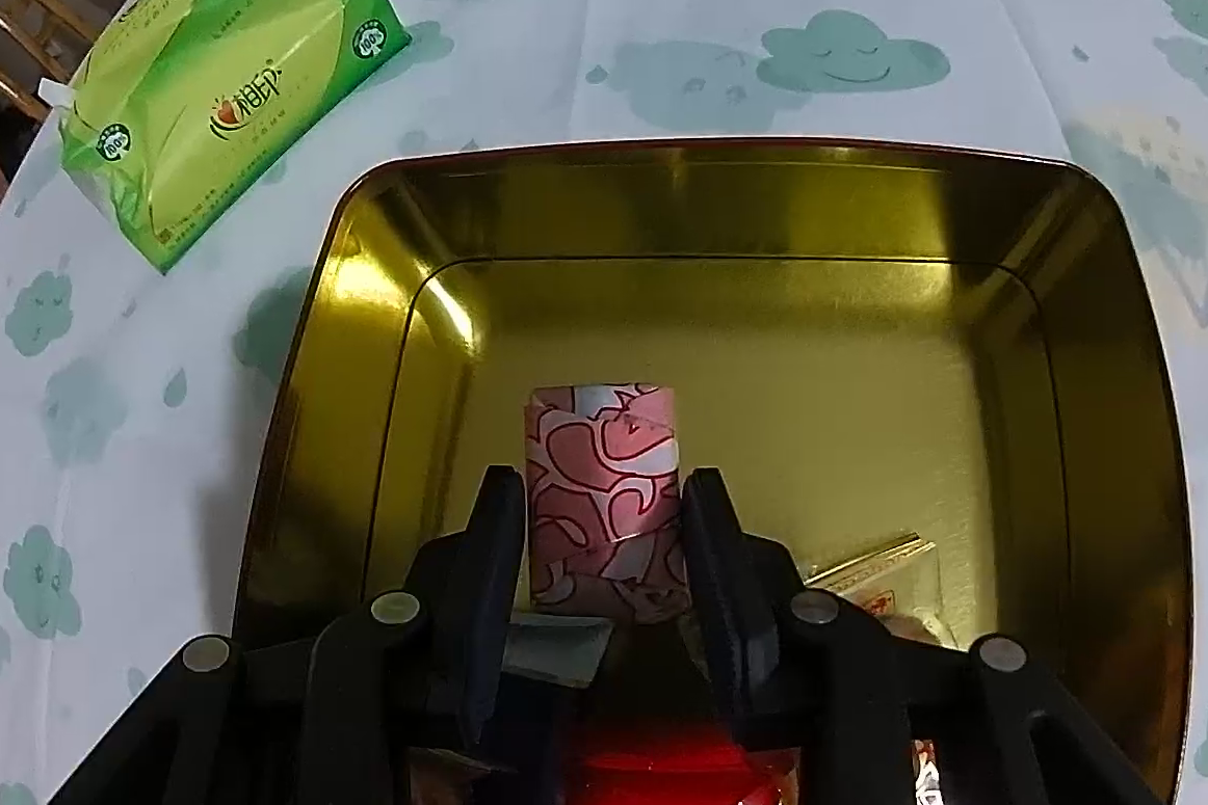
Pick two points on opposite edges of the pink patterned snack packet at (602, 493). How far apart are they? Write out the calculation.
Actual span ≈ 4.7 cm
Edge pixels: (597, 386), (610, 618)
Apparent span = √((610 − 597)² + (618 − 386)²) = 232 px
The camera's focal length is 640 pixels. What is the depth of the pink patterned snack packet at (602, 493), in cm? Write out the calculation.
Distance from the camera = focal length × actual span / apparent span = 640 × 4.7 / 232 = 13.0 cm
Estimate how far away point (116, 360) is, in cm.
19.3
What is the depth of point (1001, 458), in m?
0.135
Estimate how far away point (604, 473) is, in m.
0.122
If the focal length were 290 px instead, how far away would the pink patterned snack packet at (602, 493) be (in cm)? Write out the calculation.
Distance from the camera = focal length × actual span / apparent span = 290 × 4.7 / 232 = 5.9 cm
